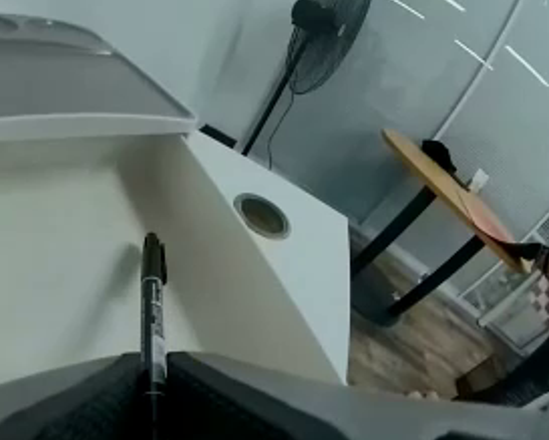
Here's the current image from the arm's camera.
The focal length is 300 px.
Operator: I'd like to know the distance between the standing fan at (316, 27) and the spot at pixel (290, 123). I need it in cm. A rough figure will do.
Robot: roughly 78 centimeters
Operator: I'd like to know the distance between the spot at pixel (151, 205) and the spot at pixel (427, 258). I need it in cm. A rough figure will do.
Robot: roughly 268 centimeters
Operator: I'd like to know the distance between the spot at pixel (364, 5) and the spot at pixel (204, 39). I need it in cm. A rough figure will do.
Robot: roughly 88 centimeters
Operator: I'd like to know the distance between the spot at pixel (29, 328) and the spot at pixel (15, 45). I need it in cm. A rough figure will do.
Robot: roughly 25 centimeters
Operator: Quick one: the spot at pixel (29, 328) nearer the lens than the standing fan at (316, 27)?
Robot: yes
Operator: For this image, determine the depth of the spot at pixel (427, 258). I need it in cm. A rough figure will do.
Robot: roughly 253 centimeters
